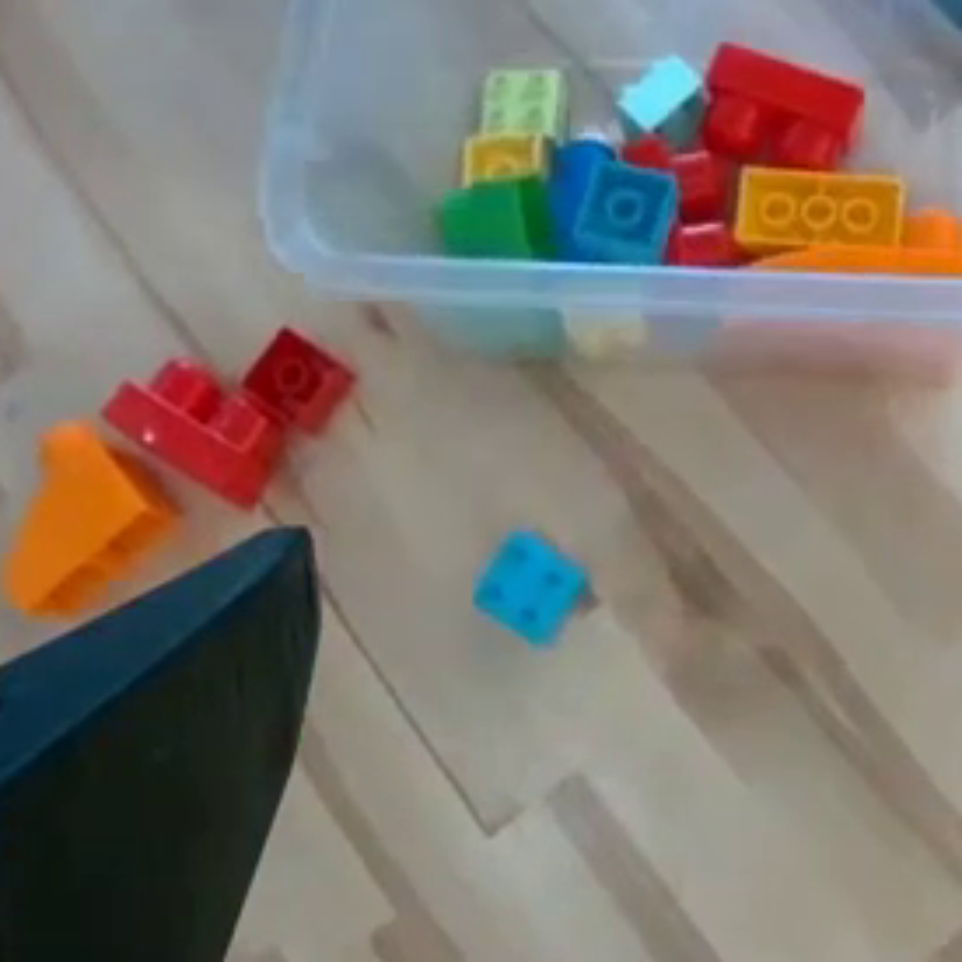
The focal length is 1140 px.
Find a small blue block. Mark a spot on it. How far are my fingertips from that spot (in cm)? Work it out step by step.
Where the fingertips would meet: at (744, 594), depth ≈ 10.9 cm
Small blue block: at (536, 578), depth ≈ 43.1 cm
Forward = object depth − fingertip depth = 43.1 − 10.9 = 32.2 cm
Right of the fingertips ≈ -4.7 cm
Down from the fingertips ≈ 4.9 cm
Distance = √(forward² + right² + down²) = √(32.2² + (-4.7)² + 4.9²) = 32.9 cm
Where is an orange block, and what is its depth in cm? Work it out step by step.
Position in the image: (99, 515)
Edges: (5, 583), (129, 459)
Size in the image = √((129 − 5)² + (583 − 459)²) = 175 px
Actual size ≈ 6.6 cm
Depth = focal length × actual size ÷ size in the image = 1140 × 6.6 ÷ 175 = 43.0 cm
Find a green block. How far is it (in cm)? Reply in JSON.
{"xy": [487, 211], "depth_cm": 43.7}
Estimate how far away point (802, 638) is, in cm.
43.6
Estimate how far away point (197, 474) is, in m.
0.447
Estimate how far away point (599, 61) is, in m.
0.510
